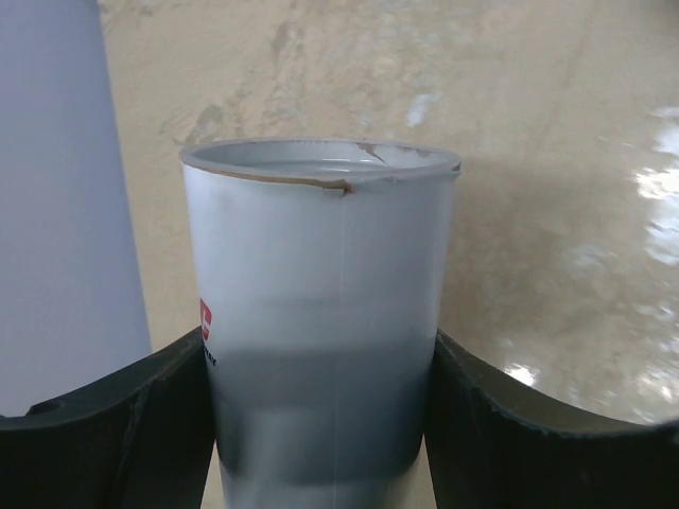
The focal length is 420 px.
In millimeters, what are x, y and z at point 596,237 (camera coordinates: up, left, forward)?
(9, -102, 167)

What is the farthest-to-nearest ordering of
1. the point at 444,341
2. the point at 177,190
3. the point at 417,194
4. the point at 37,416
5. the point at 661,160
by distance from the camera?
the point at 177,190 → the point at 661,160 → the point at 444,341 → the point at 417,194 → the point at 37,416

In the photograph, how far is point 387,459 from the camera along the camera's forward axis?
10.6 cm

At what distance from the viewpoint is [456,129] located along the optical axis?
192 mm

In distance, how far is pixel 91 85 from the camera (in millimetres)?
337

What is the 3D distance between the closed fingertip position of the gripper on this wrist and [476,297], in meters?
0.085

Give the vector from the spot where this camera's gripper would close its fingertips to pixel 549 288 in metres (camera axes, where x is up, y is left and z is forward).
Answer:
(0.011, -0.096, 0.030)

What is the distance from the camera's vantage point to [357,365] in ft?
0.297

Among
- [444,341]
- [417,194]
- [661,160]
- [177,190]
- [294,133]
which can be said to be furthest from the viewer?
[177,190]

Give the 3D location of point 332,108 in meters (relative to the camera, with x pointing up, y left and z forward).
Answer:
(0.081, 0.007, 0.225)

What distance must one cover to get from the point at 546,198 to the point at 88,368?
1.096 feet

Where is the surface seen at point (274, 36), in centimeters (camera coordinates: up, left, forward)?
(13.0, 4.2, 24.1)

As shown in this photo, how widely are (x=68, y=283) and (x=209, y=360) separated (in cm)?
27.2

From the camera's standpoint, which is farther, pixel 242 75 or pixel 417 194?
pixel 242 75

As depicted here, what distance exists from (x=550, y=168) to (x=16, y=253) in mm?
342

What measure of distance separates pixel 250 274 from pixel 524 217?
139 millimetres

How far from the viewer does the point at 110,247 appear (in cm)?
33.0

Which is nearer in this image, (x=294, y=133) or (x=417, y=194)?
(x=417, y=194)

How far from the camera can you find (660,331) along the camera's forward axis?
15.9 centimetres

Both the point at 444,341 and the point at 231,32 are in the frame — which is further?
the point at 231,32

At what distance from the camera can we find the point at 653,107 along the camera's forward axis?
15.3cm

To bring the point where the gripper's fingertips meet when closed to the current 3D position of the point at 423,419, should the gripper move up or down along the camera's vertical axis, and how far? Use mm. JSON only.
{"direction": "down", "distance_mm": 22}

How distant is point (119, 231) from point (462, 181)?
0.278m

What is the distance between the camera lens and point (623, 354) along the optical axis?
167mm

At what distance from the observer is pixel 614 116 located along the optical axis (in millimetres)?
159

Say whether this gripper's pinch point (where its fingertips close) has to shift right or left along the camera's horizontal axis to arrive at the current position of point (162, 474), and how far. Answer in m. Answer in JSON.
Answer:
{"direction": "left", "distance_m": 0.030}

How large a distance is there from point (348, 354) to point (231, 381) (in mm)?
29
